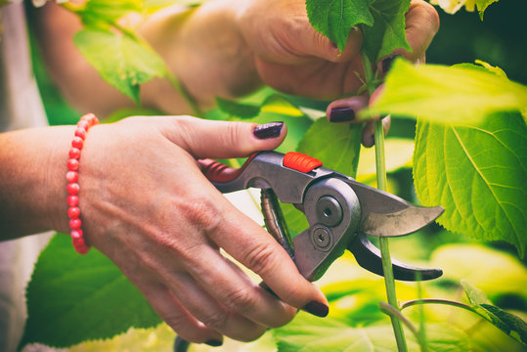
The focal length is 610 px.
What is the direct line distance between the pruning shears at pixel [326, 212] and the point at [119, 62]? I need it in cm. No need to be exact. 18 cm
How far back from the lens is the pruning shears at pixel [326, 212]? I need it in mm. 282 mm
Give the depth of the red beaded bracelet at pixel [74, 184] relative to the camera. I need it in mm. 318 mm
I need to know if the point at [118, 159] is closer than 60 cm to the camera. yes
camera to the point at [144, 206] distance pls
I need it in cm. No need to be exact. 31 cm
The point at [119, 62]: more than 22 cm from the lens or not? yes
